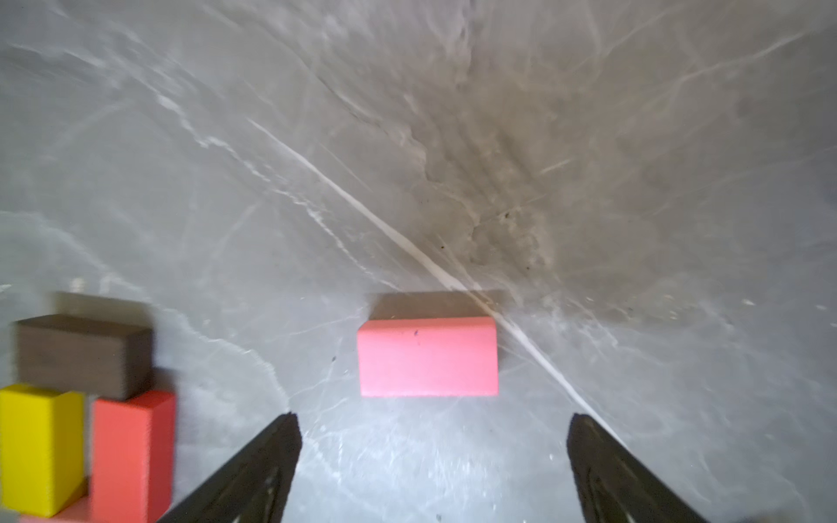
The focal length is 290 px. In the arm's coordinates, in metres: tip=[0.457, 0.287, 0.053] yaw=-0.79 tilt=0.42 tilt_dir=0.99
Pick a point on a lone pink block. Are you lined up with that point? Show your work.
Lone pink block: at (427, 358)
Spot straight below the gripper: (435, 387)
Offset right in the image ~ -0.004 m
Offset up in the image ~ 0.012 m
Image right, in the arm's axes = (cos(yaw), sin(yaw)) = (cos(-0.79), sin(-0.79)) = (0.704, -0.710)
Image up, in the arm's axes = (-sin(yaw), cos(yaw)) = (0.710, 0.704)
Move = offset right * image right + offset up * image up = -0.004 * (0.704, -0.710) + 0.012 * (0.710, 0.704) = (0.006, 0.011) m
New position = tip + move = (0.457, 0.287) + (0.006, 0.011) = (0.463, 0.298) m
Length of the move = sqrt(0.006**2 + 0.011**2) = 0.013 m
Lined up (within 0.02 m)? 0.013 < 0.02, so yes
